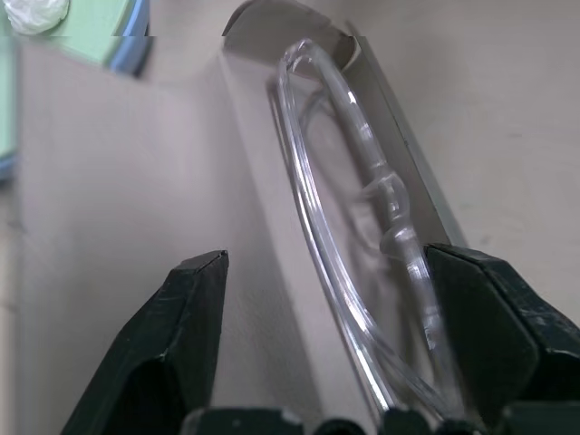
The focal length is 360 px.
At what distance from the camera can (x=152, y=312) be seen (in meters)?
0.066

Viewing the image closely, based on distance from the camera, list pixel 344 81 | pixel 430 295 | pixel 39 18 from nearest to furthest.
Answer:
pixel 430 295, pixel 344 81, pixel 39 18

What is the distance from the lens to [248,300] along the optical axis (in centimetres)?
10.6

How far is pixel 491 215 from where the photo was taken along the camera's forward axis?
4.77 inches

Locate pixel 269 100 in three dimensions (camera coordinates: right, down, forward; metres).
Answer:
(-0.008, -0.045, 0.136)

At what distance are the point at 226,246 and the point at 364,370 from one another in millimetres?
55

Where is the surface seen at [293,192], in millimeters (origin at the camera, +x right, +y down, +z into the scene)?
(1, -9, 120)

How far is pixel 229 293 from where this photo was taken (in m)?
0.110

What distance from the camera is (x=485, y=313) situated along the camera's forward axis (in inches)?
2.83

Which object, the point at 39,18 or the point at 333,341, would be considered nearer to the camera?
the point at 333,341

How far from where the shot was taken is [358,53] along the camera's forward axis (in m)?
0.142

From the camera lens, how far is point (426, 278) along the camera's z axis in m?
0.100

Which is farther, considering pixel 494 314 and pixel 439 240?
pixel 439 240

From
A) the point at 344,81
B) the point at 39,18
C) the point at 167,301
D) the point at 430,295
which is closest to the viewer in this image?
the point at 167,301

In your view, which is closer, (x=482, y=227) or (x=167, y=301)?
(x=167, y=301)

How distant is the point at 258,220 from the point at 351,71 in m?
0.074

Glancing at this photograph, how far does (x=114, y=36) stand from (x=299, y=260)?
0.174 metres

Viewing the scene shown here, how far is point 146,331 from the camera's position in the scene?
6.2cm

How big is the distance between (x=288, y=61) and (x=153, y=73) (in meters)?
0.082

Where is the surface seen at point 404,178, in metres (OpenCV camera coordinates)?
(0.039, -0.014, 0.123)

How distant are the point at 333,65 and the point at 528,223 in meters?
0.087

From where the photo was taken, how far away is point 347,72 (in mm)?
142

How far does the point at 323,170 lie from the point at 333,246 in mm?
28
